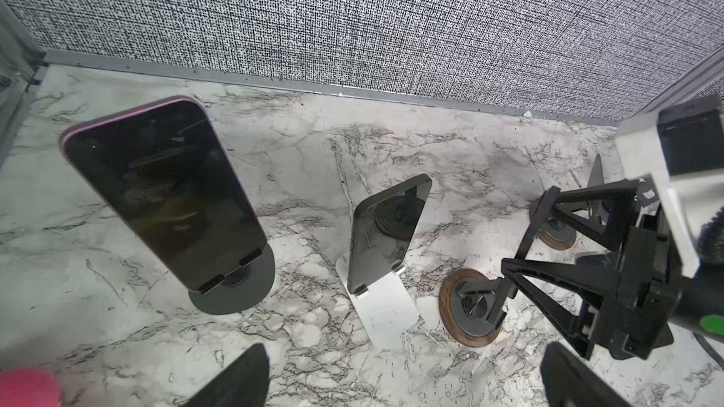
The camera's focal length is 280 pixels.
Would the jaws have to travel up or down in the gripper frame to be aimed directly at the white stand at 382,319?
Down
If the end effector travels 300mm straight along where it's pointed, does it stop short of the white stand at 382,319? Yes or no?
No
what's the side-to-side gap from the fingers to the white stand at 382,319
Left: 23mm
